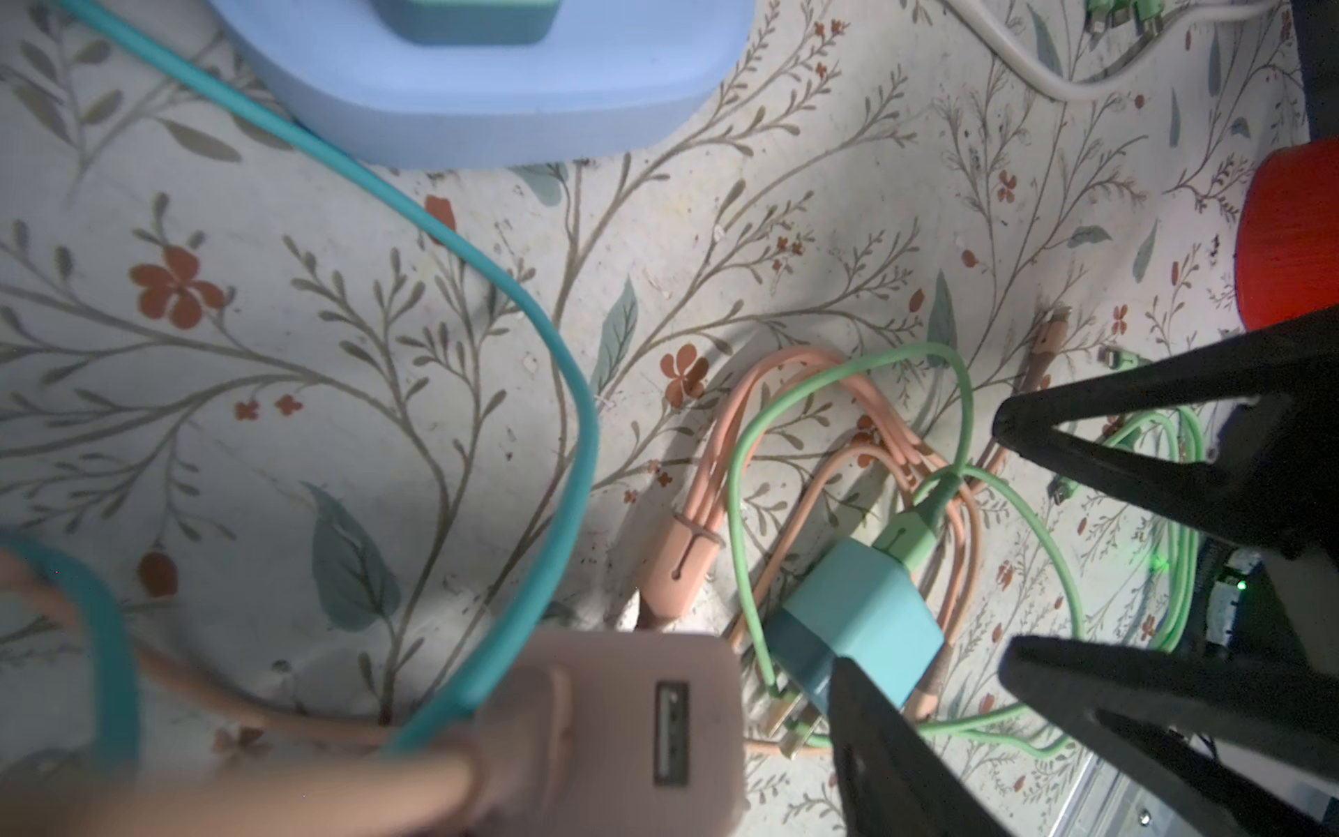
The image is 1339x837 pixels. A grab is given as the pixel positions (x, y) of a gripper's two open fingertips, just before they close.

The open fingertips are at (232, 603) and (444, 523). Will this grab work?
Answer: No

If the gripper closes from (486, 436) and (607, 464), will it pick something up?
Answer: Yes

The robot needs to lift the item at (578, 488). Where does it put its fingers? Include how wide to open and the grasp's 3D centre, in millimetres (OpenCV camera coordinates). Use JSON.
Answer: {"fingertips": [[460, 420], [622, 375]], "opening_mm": 31, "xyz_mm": [-24, -4, 90]}

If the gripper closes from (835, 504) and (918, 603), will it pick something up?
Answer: Yes

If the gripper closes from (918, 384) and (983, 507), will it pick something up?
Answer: No

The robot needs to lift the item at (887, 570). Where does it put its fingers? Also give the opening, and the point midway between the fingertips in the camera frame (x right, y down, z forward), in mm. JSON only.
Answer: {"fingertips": [[750, 732], [854, 484]], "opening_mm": 80, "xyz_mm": [43, 56, 151]}

